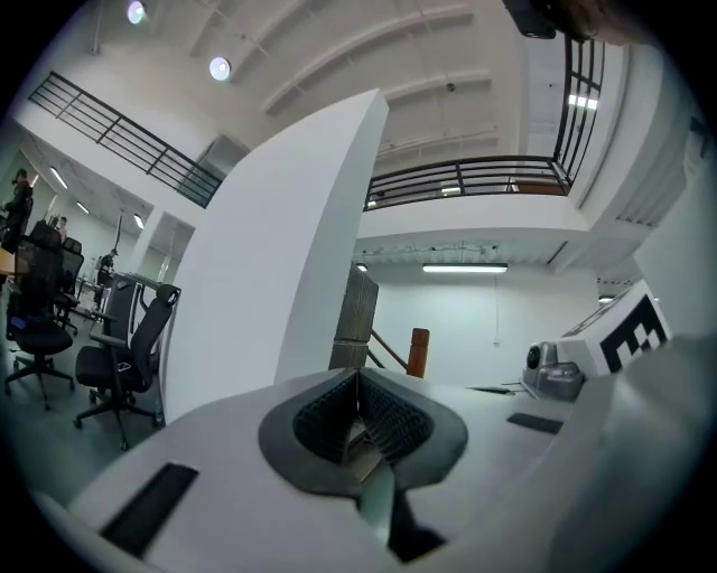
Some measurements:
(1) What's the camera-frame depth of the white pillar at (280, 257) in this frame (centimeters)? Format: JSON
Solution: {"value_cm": 25}
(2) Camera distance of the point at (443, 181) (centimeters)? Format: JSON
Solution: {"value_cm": 202}
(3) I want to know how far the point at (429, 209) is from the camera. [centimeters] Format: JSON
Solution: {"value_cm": 183}
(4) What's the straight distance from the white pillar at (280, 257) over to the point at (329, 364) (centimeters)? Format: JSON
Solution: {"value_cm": 19}
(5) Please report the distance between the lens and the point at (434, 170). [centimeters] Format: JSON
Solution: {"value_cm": 225}
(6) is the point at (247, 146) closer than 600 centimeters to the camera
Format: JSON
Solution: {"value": true}
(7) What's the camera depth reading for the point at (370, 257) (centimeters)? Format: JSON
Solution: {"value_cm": 327}
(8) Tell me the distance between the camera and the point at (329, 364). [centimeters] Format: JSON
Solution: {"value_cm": 26}
